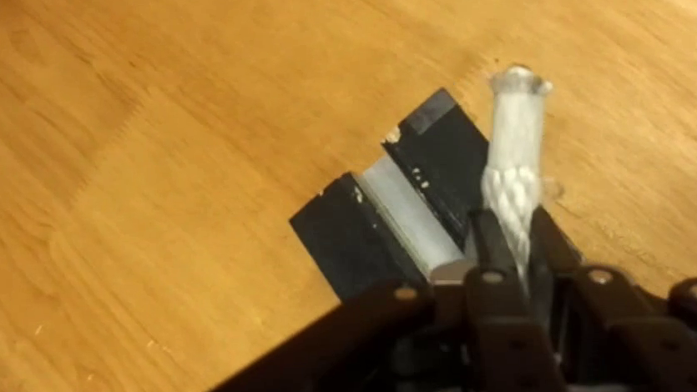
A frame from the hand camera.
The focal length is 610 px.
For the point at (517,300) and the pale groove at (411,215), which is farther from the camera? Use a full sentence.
From the camera's viewpoint, the farther of the point at (517,300) and the pale groove at (411,215) is the pale groove at (411,215).

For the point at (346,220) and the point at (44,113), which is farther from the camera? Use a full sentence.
From the camera's viewpoint, the farther of the point at (346,220) and the point at (44,113) is the point at (44,113).

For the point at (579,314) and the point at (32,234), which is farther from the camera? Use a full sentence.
From the camera's viewpoint, the farther of the point at (579,314) and the point at (32,234) is the point at (32,234).

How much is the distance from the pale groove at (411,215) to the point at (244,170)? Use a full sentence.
The pale groove at (411,215) and the point at (244,170) sit about 11.6 centimetres from each other.

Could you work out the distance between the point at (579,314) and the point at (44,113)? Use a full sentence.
The real-world distance between the point at (579,314) and the point at (44,113) is approximately 30.0 centimetres.

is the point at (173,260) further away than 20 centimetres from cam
yes

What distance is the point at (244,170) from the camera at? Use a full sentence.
Seen from the camera, the point at (244,170) lies at a depth of 28.0 centimetres.

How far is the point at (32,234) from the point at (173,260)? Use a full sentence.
The distance of the point at (32,234) from the point at (173,260) is about 8.5 centimetres.

